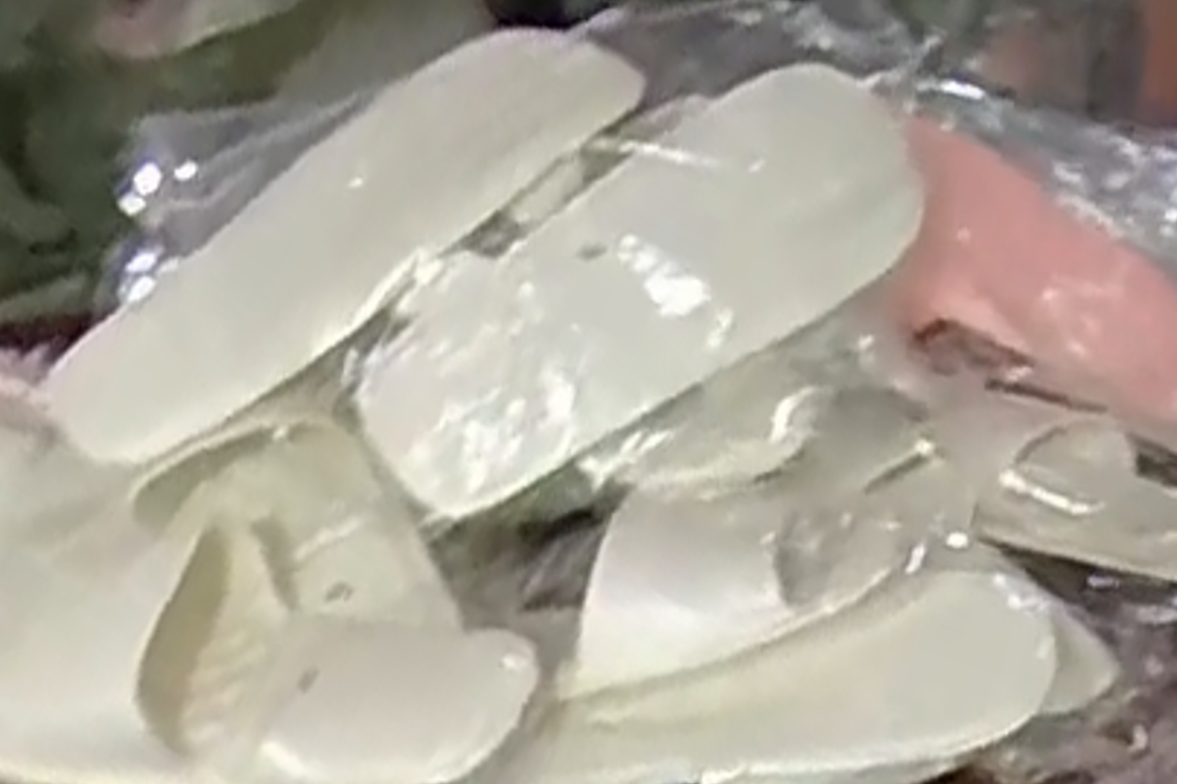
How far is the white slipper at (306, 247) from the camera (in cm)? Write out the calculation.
Edges: (73, 447), (582, 39)
Real size across the line of sight ~ 28.6 cm
Size in pixels = sqrt((582 - 73)**2 + (447 - 39)**2) = 652 px
Focal length ~ 1890 px
Depth = focal length * real size / size in pixels = 1890 * 28.6 / 652 = 82.9 cm
